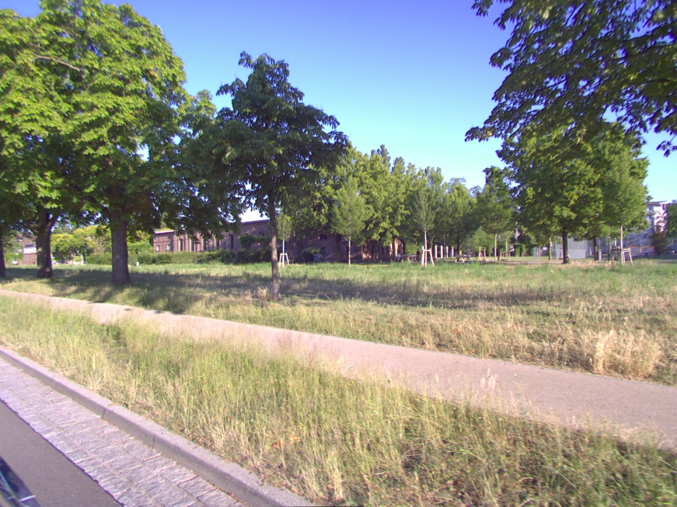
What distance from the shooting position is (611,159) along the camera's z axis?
83.5 ft

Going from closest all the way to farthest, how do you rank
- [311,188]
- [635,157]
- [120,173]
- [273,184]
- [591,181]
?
[273,184] < [311,188] < [120,173] < [635,157] < [591,181]

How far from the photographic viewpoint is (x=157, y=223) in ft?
69.7

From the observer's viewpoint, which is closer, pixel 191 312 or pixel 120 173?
pixel 191 312

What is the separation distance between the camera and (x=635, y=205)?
859 inches

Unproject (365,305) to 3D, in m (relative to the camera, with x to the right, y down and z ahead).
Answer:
(0.53, 1.00, 8.34)

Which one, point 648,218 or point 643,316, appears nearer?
point 643,316

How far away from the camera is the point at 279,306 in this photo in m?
8.78

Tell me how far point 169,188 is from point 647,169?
86.5ft

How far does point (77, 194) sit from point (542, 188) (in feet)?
87.7

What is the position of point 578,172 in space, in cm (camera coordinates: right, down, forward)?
(1684, -557, 3017)

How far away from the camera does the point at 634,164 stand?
83.0 feet

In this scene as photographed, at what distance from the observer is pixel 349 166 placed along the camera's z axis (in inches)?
1585

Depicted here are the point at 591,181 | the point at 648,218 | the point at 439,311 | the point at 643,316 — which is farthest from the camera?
the point at 648,218

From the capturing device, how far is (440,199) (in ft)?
139

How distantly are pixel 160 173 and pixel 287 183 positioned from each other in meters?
6.37

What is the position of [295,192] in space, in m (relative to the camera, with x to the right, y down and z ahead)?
(-1.20, -1.64, 11.64)

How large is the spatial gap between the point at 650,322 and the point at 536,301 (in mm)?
2548

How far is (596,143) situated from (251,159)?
80.8 ft

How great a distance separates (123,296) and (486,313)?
34.4 ft

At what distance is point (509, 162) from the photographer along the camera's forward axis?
3201 cm

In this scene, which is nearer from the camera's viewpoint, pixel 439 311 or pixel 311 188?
pixel 439 311

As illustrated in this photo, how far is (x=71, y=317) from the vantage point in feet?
26.9
